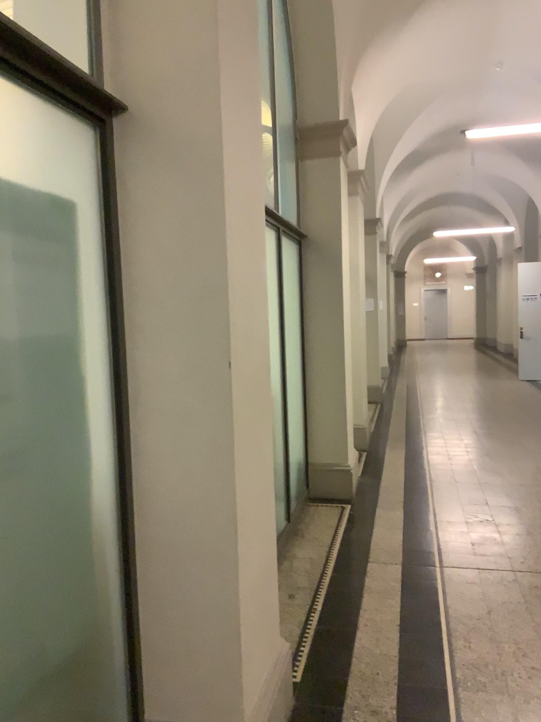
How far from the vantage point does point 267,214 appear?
13.0 ft

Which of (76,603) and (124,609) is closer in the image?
(76,603)

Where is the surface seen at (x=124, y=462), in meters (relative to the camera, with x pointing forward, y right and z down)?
(1.88, -0.45, 0.34)

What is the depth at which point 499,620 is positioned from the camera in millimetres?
2975

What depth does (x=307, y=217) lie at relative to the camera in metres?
4.79

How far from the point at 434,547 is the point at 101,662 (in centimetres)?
266

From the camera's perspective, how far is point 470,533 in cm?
406

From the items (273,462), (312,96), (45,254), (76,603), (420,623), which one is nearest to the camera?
(45,254)

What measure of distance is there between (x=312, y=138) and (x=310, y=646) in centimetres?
367

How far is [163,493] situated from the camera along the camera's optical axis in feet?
6.08

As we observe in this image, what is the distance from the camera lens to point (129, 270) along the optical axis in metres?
1.80

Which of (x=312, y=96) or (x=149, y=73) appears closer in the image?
(x=149, y=73)

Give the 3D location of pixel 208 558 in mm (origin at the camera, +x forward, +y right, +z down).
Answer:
(1838, -185, 625)

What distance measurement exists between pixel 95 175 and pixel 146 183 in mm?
146

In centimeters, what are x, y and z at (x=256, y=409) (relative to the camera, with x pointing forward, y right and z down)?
(197, -4, 18)

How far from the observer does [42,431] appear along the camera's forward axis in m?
1.47

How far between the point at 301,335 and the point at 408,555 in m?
1.88

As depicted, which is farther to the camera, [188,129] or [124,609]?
[124,609]

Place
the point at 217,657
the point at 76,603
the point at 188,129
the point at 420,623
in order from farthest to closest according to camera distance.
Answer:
the point at 420,623 > the point at 217,657 > the point at 188,129 > the point at 76,603

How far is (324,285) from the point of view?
4.99 meters

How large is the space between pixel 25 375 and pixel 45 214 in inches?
15.8

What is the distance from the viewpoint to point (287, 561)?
3736 mm

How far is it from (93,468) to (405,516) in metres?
3.19
